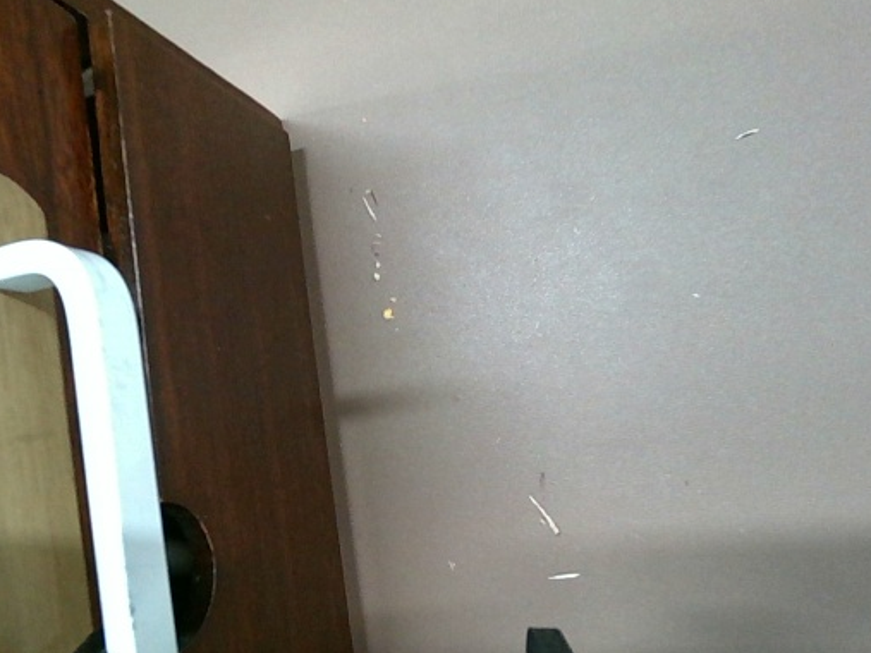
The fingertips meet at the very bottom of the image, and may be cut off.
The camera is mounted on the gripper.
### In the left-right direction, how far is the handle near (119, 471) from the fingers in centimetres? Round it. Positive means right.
-4

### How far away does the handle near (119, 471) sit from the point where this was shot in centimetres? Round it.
13

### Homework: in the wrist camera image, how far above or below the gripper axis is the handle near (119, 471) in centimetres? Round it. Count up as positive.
5

